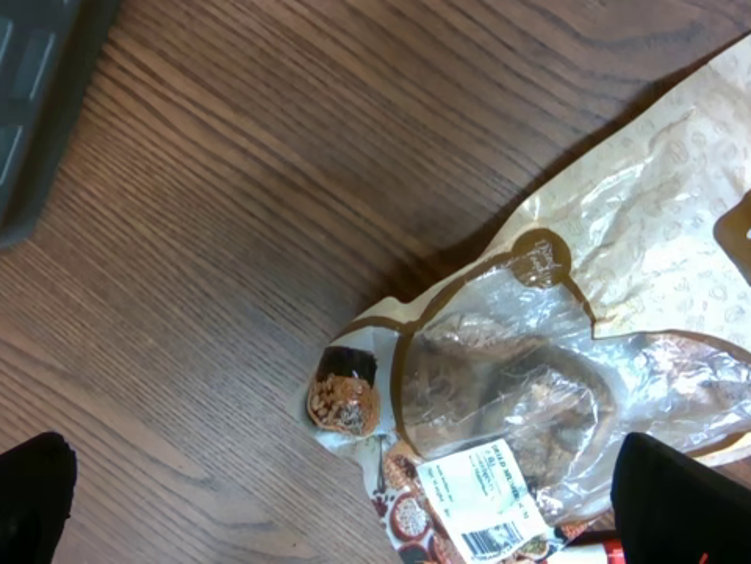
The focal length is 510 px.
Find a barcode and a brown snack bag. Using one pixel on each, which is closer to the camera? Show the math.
Barcode: at (498, 539), depth ≈ 20.8 cm
Brown snack bag: at (634, 318), depth ≈ 18.4 cm
Depths: 18.4 < 20.8
Closer to the camera: brown snack bag
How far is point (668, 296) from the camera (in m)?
0.178
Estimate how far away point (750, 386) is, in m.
0.177
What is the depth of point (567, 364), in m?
0.195
